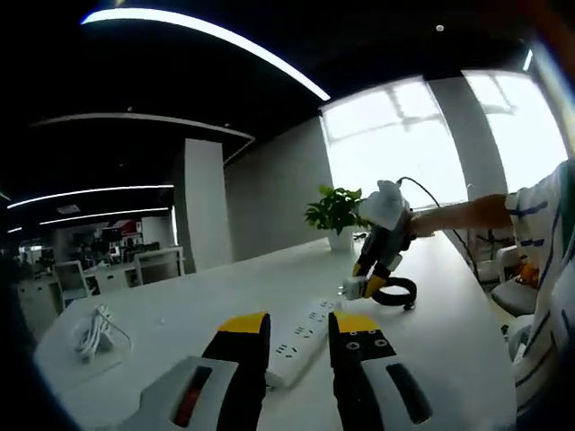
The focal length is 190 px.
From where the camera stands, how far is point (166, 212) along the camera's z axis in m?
4.624

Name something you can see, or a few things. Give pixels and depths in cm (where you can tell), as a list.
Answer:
- green potted plant [333,212]: 95.0 cm
- power strip [301,340]

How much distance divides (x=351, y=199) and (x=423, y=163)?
1.635 m

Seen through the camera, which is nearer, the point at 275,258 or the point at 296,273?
the point at 296,273

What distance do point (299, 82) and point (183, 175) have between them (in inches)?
82.67

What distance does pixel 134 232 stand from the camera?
3856 millimetres

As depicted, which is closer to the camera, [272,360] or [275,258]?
[272,360]

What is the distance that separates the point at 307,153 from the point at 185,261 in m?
2.606

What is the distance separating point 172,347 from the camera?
22.6cm

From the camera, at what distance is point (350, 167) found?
2419 mm

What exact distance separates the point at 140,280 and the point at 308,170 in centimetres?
251.6

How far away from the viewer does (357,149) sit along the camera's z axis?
232.2 cm

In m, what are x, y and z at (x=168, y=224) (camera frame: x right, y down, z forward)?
(-3.697, -0.058, 4.605)

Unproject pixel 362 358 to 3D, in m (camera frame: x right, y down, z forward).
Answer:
(0.028, 0.055, 0.062)

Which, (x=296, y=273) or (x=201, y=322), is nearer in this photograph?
(x=201, y=322)

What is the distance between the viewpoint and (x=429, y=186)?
1832 mm

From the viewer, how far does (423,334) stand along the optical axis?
186mm

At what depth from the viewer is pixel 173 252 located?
133.3 cm
